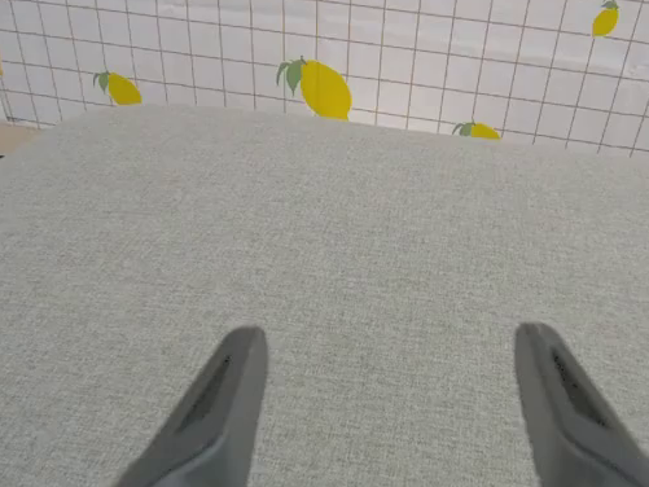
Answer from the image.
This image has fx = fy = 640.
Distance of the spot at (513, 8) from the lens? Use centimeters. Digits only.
85.5
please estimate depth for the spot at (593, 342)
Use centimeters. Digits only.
25.6
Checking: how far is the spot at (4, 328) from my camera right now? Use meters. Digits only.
0.273
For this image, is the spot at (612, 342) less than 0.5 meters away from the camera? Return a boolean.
true
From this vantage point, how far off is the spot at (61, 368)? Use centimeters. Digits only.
25.1
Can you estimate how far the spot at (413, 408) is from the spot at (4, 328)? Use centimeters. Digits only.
17.6
